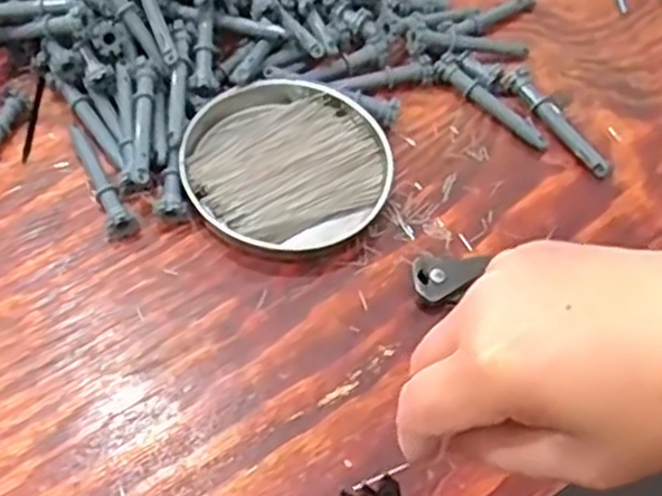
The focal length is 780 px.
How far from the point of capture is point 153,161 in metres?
0.486

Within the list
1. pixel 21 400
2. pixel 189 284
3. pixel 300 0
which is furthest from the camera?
pixel 300 0

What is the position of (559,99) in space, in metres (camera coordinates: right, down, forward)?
(0.161, -0.105, 0.577)

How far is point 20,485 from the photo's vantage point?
39.0 cm

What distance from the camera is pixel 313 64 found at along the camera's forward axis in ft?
1.822

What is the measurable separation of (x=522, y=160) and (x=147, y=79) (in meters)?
0.260

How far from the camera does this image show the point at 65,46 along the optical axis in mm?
517

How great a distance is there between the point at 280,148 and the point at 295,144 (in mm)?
11

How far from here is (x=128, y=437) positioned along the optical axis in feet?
1.357

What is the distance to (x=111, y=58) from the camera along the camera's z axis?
0.512 meters

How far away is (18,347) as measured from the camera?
431 mm

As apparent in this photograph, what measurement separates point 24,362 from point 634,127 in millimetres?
438

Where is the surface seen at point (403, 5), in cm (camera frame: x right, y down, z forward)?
(5.3, -18.1, 59.0)

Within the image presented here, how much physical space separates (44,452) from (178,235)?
15.3 cm

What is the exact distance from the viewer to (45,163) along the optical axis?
50.4cm

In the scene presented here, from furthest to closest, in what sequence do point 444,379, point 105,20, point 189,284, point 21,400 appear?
point 105,20, point 189,284, point 21,400, point 444,379

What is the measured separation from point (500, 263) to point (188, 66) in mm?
321

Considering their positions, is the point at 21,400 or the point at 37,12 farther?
the point at 37,12

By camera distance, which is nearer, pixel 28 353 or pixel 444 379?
pixel 444 379

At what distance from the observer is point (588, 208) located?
53.3 centimetres

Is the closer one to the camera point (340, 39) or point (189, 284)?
point (189, 284)

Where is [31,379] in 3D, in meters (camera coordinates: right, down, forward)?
(-0.166, 0.073, 0.422)

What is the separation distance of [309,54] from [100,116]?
0.495 feet
